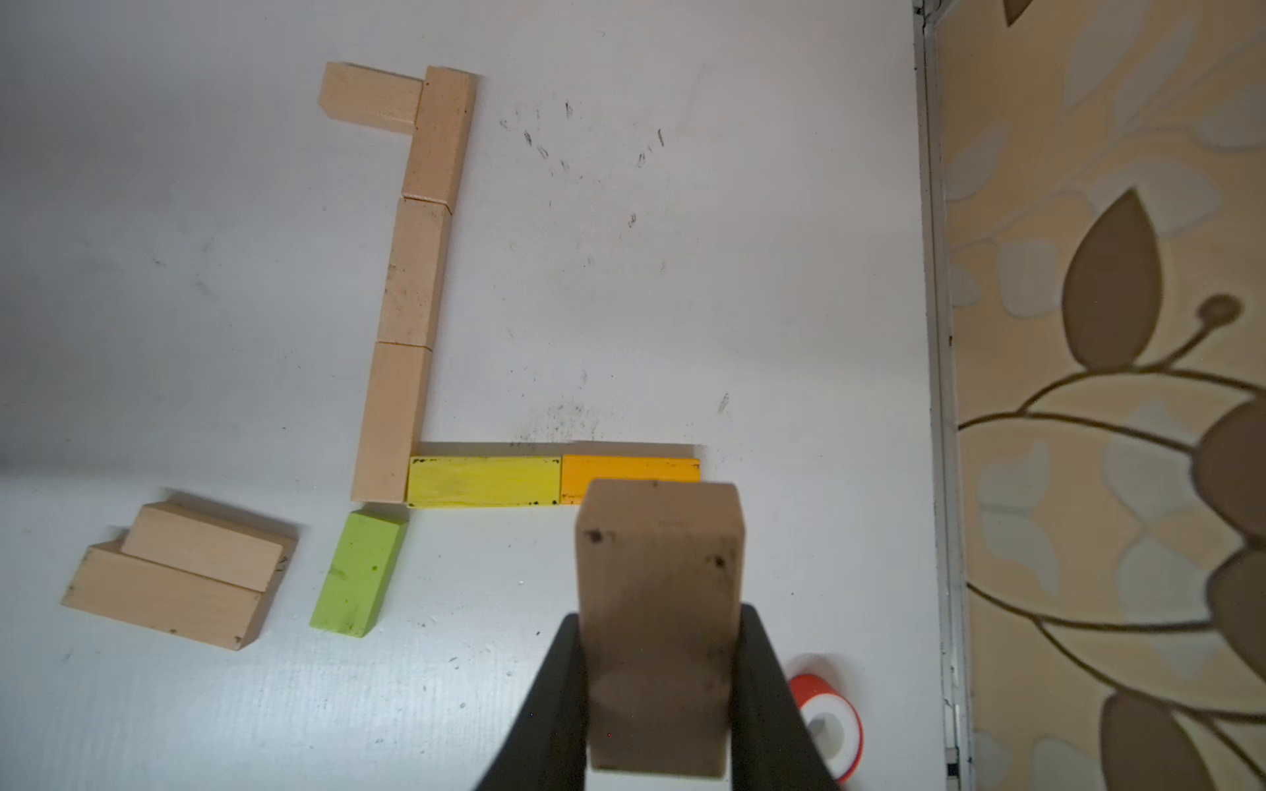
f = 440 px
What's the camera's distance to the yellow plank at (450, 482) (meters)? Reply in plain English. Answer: The camera's distance to the yellow plank at (450, 482) comes out to 0.276m.
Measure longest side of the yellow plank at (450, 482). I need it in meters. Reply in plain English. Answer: Based on the photo, the length of the yellow plank at (450, 482) is estimated at 0.092m.
